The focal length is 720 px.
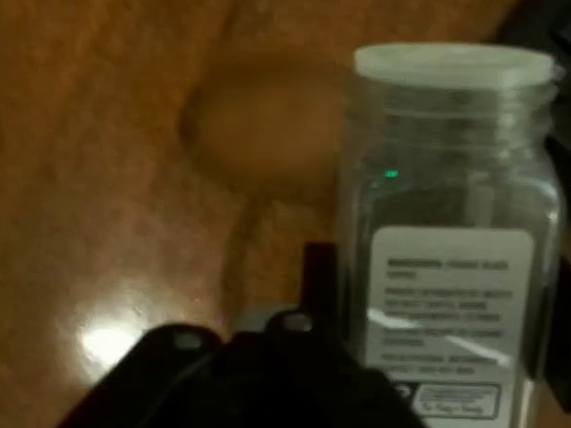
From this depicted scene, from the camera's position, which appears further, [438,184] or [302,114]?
[302,114]

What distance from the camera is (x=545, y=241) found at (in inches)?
5.26

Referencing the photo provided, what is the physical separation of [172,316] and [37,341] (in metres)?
0.043

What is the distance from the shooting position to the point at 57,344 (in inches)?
8.94

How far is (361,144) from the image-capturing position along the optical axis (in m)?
0.140

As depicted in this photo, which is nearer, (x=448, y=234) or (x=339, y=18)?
(x=448, y=234)

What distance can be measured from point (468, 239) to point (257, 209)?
0.349ft

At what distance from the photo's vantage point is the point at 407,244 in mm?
135

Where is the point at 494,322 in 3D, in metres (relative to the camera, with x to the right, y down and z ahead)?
(0.040, 0.021, 0.138)

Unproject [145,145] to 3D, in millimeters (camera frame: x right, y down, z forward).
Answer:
(-45, -22, 233)

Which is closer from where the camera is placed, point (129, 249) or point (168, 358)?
point (168, 358)

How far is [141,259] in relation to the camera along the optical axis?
0.230 m

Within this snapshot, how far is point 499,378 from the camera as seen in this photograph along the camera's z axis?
0.142 m

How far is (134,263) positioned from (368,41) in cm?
10.5

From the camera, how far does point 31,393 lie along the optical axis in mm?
226

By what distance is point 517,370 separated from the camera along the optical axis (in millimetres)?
141

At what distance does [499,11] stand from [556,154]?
0.180 feet

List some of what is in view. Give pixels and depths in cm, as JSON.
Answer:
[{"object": "bottle", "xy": [454, 220], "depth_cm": 13.3}]
